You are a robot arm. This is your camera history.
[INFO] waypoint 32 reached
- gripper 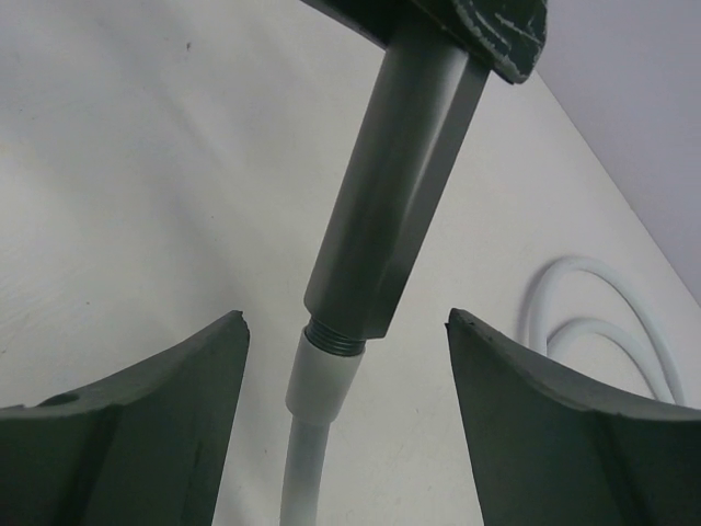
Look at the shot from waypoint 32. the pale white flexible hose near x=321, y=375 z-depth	13.8 cm.
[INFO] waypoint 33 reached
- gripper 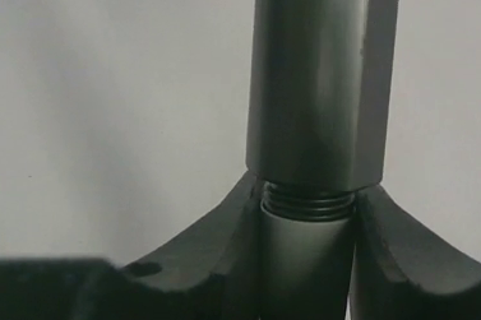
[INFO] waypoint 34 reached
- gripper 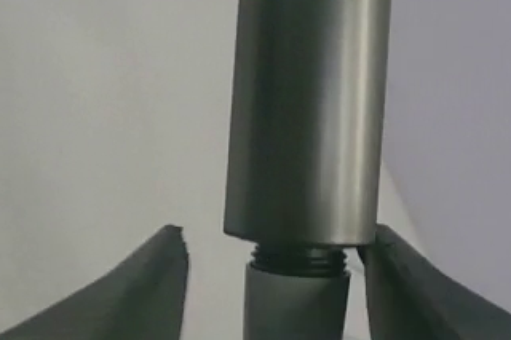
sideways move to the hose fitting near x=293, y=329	Right: 0.4 cm.
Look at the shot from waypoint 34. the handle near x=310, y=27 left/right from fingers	Right: 0.8 cm.
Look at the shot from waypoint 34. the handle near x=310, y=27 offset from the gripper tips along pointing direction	1.8 cm.
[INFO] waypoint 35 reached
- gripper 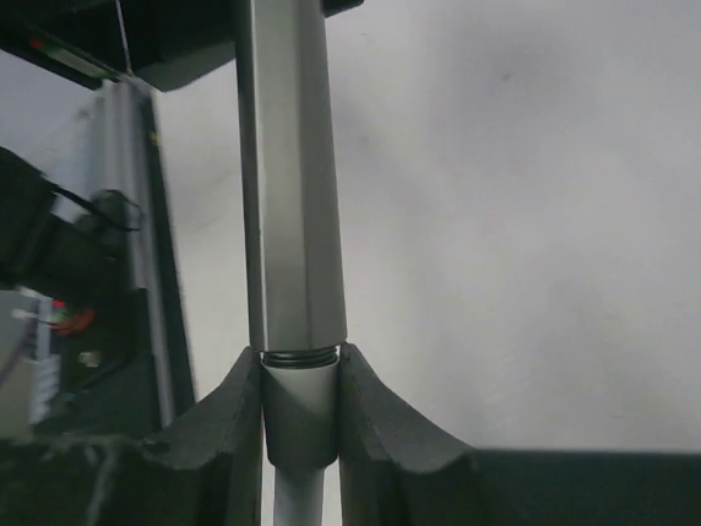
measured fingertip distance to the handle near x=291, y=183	5.5 cm.
